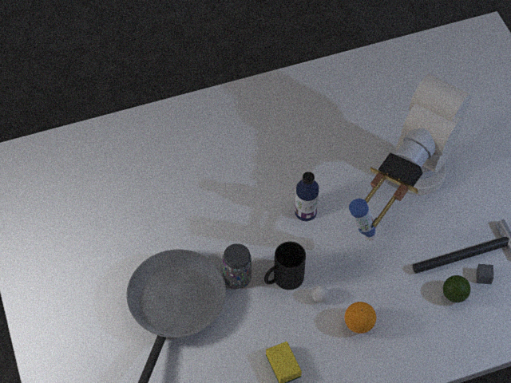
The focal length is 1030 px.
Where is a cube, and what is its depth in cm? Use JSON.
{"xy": [485, 274], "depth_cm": 251.3}
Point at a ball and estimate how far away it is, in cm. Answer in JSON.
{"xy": [320, 294], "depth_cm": 247.8}
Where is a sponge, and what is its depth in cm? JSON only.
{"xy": [283, 362], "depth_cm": 238.9}
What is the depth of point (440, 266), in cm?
255.3
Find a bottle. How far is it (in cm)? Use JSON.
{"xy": [306, 197], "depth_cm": 254.4}
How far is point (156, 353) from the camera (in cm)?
237.9
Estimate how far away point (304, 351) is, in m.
2.44
